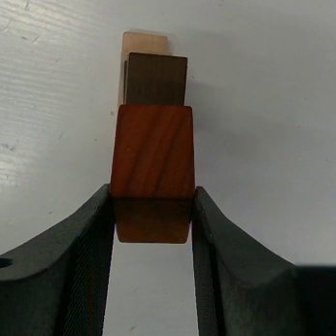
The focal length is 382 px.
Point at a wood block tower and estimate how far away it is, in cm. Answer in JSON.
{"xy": [155, 80], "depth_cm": 19.2}
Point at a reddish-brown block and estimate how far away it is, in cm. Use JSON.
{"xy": [153, 150], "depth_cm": 14.0}
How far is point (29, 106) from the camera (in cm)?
26.8
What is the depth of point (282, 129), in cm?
30.1
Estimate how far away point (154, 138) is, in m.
0.142
